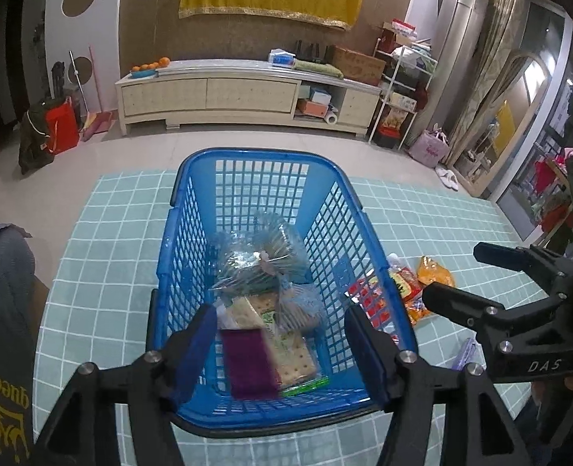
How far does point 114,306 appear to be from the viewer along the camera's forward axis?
0.228m

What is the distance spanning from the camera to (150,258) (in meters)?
0.282

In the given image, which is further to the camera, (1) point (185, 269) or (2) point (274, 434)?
(1) point (185, 269)

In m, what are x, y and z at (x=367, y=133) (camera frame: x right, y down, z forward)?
(0.590, -0.725, 1.629)

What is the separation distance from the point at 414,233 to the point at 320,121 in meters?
1.305

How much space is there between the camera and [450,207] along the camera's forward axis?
51.3 cm

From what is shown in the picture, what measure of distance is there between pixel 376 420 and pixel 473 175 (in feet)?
7.608

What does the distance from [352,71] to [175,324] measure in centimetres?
166.6

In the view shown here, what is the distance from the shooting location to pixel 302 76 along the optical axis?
1.219 m

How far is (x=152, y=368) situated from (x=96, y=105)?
78.53 inches

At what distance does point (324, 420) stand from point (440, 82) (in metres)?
1.973

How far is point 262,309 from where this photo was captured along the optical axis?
240 mm

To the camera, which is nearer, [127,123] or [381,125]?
[127,123]

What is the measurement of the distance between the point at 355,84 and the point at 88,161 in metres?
1.659

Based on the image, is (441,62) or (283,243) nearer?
(283,243)

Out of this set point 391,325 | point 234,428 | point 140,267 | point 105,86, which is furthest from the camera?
point 105,86

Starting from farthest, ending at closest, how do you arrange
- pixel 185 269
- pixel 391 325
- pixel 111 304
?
pixel 111 304 → pixel 185 269 → pixel 391 325

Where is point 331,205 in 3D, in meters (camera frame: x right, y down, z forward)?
(0.050, -0.031, 0.273)

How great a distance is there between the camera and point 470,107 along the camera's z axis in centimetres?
132.0

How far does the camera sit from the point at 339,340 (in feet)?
0.745

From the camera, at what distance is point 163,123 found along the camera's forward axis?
1330 millimetres

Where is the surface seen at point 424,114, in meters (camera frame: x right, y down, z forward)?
(1.015, -0.880, 1.455)

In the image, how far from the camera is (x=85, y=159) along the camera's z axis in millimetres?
1023
